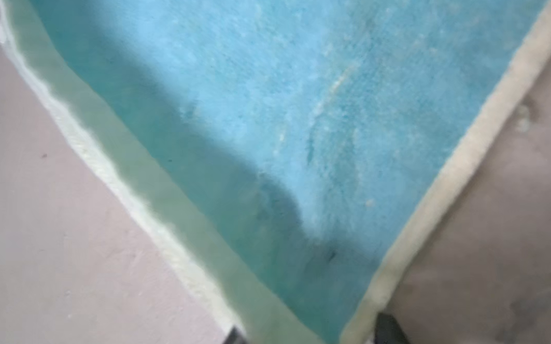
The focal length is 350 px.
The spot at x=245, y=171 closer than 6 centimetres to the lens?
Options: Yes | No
No
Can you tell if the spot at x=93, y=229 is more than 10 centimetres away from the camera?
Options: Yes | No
Yes
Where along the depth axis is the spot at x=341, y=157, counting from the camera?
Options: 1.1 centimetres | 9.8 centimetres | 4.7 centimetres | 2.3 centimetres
9.8 centimetres
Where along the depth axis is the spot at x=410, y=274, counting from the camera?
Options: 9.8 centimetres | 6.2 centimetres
9.8 centimetres
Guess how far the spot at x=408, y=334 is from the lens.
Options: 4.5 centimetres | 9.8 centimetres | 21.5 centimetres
9.8 centimetres
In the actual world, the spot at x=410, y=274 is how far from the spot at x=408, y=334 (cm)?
1.6 centimetres.
